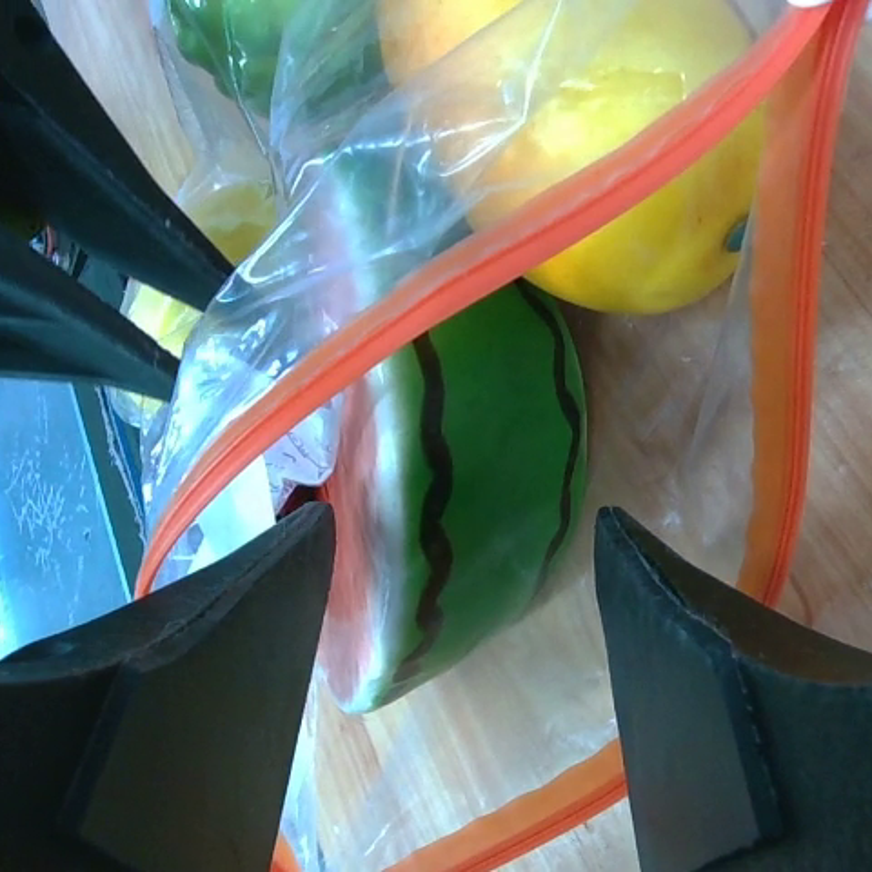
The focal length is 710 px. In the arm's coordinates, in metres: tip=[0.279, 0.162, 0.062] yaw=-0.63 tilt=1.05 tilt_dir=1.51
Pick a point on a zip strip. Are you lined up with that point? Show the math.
Zip strip: pixel (794, 364)
Where the gripper would land if lowered straight down: (462, 524)
Offset right in the picture ~ 0.054 m
Offset up in the picture ~ 0.034 m
Picture right, in the arm's axes = (cos(yaw), sin(yaw)) = (cos(-0.63), sin(-0.63)) = (0.808, -0.589)
Picture up, in the arm's axes = (-sin(yaw), cos(yaw)) = (0.589, 0.808)
Move = offset right * picture right + offset up * picture up = 0.054 * (0.808, -0.589) + 0.034 * (0.589, 0.808) = (0.064, -0.004) m
Goal = tip + move = (0.279, 0.162) + (0.064, -0.004) = (0.343, 0.158) m
Distance to move = sqrt(0.064**2 + (-0.004)**2) = 0.064 m
Lined up (within 0.02 m)? 0.064 >= 0.02, so no
